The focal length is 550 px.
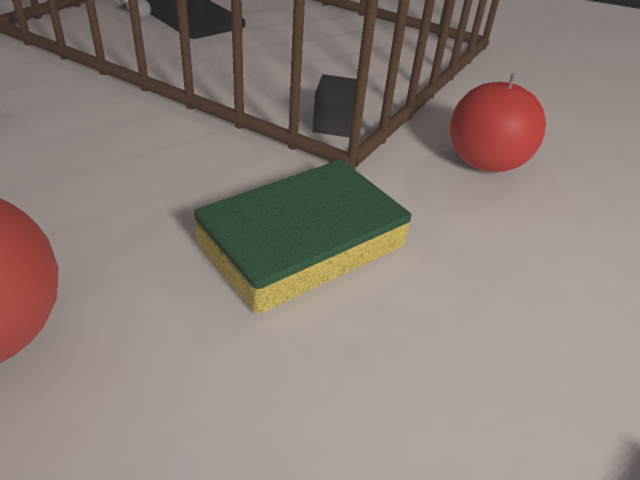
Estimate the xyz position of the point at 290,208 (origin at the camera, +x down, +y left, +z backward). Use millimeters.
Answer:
(-18, 17, -313)

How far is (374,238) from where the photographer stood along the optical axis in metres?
0.309

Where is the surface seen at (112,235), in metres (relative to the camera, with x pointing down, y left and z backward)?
(-0.003, 0.122, -0.322)

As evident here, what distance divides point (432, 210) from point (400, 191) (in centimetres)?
2.7

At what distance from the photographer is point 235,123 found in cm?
42.2

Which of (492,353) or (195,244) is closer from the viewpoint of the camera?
(492,353)

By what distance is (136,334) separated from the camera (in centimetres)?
26.9

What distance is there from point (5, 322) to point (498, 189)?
0.311 m

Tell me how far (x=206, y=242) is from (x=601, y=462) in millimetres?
218

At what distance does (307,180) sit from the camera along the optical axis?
1.102 feet

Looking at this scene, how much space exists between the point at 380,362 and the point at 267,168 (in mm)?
176

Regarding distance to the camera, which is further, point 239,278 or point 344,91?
point 344,91

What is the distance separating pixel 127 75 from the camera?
459 mm

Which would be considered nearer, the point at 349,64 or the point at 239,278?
the point at 239,278

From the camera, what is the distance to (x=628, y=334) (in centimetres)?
29.2

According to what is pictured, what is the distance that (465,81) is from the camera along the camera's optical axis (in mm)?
524

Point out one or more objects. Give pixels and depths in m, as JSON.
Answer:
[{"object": "sponge", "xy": [299, 232], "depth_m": 0.298}]

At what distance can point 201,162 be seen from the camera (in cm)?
38.7
